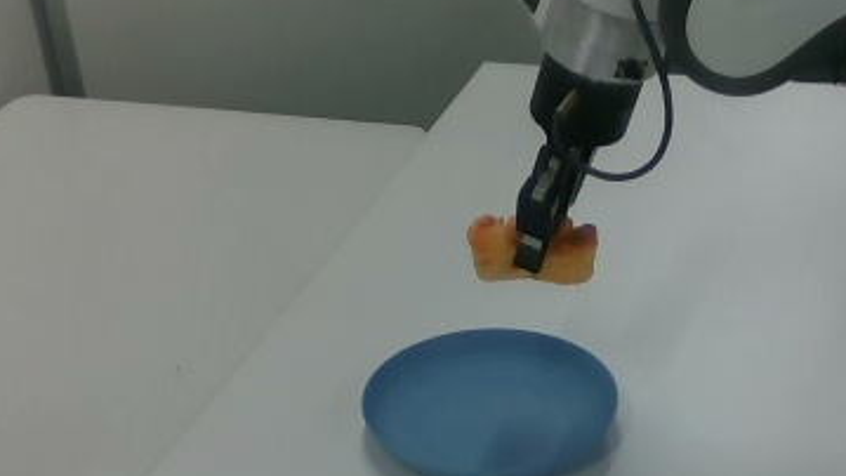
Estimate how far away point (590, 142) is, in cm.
104.1
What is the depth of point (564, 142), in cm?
104.3
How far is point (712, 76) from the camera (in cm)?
88.8
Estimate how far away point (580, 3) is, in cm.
97.5
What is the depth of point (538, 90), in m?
1.043
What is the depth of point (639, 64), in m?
0.998
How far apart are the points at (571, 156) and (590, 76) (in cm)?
6.2
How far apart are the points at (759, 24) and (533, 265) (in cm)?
31.9
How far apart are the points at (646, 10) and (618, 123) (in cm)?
9.3
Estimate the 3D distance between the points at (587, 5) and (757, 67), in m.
0.153
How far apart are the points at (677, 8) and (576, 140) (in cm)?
17.4
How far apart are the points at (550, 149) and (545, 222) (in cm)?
5.4
